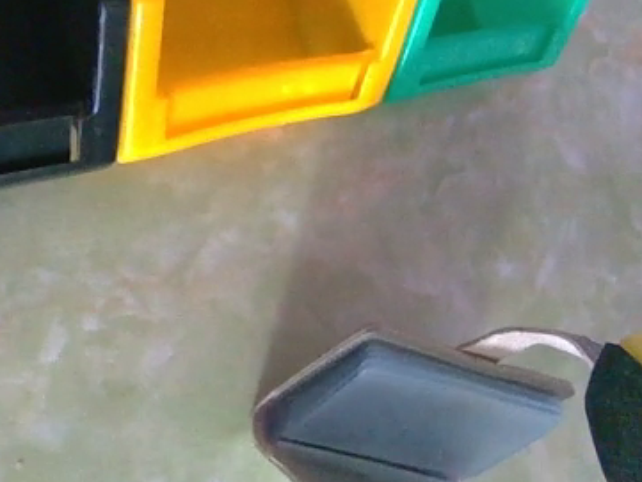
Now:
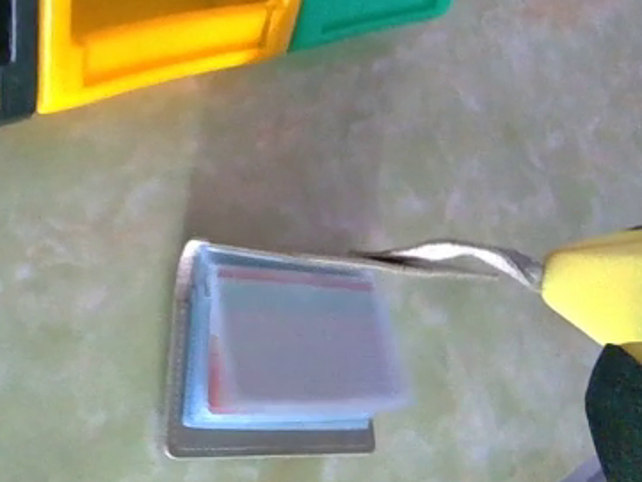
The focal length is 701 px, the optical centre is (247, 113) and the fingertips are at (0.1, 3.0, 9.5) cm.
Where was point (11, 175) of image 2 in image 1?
[86, 221]
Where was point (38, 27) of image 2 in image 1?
[123, 79]
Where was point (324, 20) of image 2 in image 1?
[423, 71]
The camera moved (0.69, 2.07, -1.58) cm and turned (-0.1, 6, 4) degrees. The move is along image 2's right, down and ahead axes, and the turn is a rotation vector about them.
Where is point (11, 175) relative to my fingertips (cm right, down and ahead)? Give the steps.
Match in image 1: (86, 221)
Lens distortion: small
With the camera's turn undone = (86, 221) rotated by (0.1, -6, -4) degrees = (15, 237)
Parallax in y = 237 − 175 = 62 px
Pixels from centre = 237 − 113 = 124 px
Depth = (focal length × move down − pixels from centre × move ahead) / parallax = (701 × 2.07 − 124 × (-1.58)) / 62 = (1451.07 − (-195.92)) / 62 = 1646.99 / 62 = 26.6 cm
Right of the camera = (x − centre x) × depth / focal length = (11 − 247) × 26.6 / 701 = -9.0 cm
Down from the camera = (y − centre y) × depth / focal length = (175 − 113) × 26.6 / 701 = 2.4 cm
Offset = (right, down, depth) − fingertips = (-9.0, 2.4, 26.6) − (0.1, 3.0, 9.5) = (-9.1, -0.6, 17.1) cm
Between the fingers? no
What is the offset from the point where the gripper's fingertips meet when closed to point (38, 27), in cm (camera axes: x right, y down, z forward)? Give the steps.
Match in image 1: (123, 79)
Lens distortion: small
With the camera's turn undone = (123, 79) rotated by (0.1, -6, -4) degrees = (43, 88)
Parallax in y = 88 − 27 = 61 px
Pixels from centre = 88 − 113 = -25 px
Depth = (focal length × move down − pixels from centre × move ahead) / parallax = (701 × 2.07 − (-25) × (-1.58)) / 61 = (1451.07 − 39.5) / 61 = 1411.57 / 61 = 23.1 cm
Right of the camera = (x − centre x) × depth / focal length = (38 − 247) × 23.1 / 701 = -6.9 cm
Down from the camera = (y − centre y) × depth / focal length = (27 − 113) × 23.1 / 701 = -2.8 cm
Offset = (right, down, depth) − fingertips = (-6.9, -2.8, 23.1) − (0.1, 3.0, 9.5) = (-7.0, -5.8, 13.6) cm
Between the fingers? no
